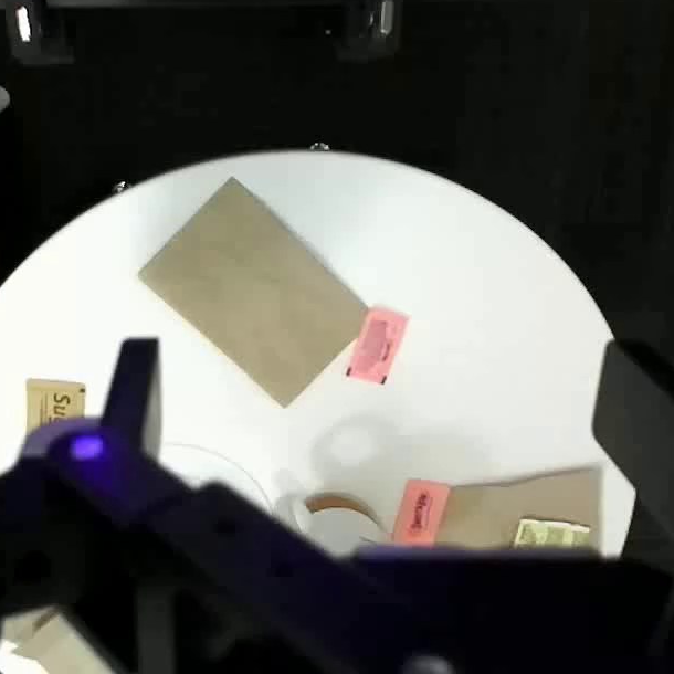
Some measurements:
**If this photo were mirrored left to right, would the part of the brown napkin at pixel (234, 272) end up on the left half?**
no

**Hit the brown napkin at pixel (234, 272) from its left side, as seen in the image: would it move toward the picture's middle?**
yes

